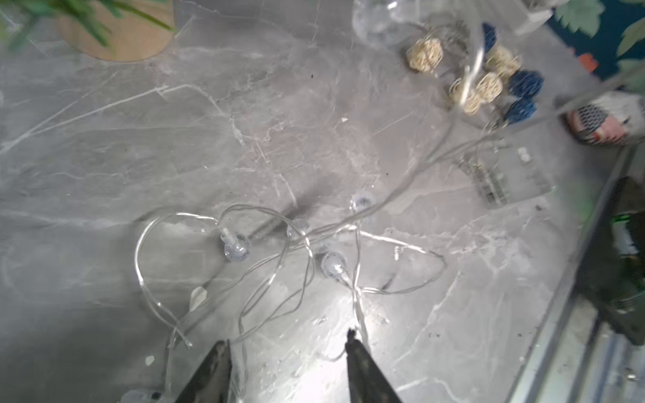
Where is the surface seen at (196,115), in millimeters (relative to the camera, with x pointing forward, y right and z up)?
(188, -92, 58)

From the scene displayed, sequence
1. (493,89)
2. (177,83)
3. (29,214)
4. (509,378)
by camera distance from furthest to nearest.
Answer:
(493,89)
(509,378)
(177,83)
(29,214)

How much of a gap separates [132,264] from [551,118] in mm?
474

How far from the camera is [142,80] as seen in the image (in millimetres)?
180

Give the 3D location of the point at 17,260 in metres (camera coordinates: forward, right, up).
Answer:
(0.122, -0.157, -0.028)

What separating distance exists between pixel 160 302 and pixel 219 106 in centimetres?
13.3

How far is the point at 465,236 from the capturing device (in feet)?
0.820

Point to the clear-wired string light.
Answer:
(237, 249)

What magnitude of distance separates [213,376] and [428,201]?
217mm

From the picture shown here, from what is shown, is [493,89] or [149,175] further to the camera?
[493,89]

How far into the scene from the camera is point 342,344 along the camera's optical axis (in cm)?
17.7

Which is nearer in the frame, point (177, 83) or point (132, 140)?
point (132, 140)

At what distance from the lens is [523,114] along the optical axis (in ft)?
1.071

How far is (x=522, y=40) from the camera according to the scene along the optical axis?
0.426 meters

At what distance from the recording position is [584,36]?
52.8cm

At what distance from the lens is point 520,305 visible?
24.7 centimetres

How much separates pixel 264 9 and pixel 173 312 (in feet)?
0.833

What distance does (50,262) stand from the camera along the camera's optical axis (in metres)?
0.128
